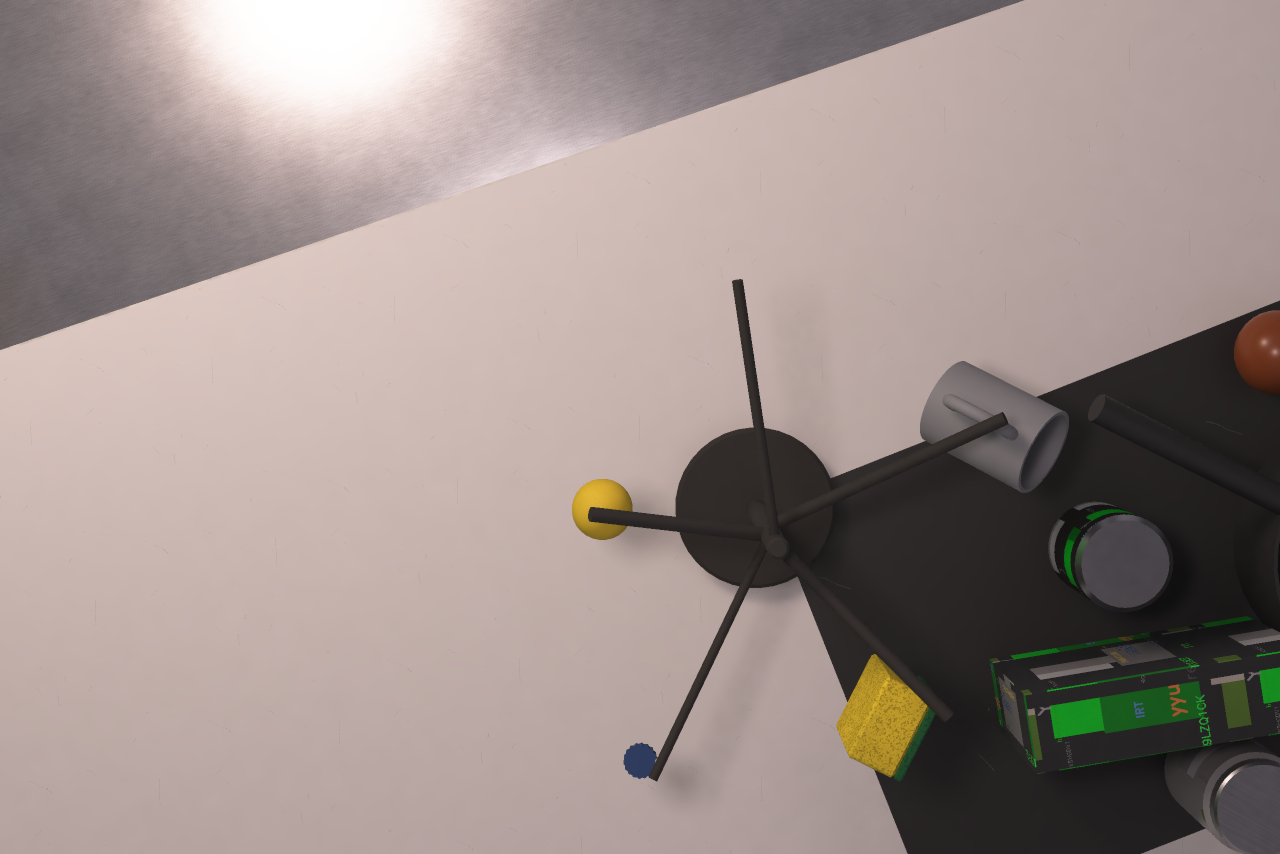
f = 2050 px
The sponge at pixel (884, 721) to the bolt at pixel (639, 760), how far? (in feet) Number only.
0.6
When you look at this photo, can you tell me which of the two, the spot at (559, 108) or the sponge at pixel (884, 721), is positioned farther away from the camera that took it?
spot at (559, 108)
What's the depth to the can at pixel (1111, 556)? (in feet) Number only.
5.0
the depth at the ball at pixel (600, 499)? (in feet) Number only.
4.6
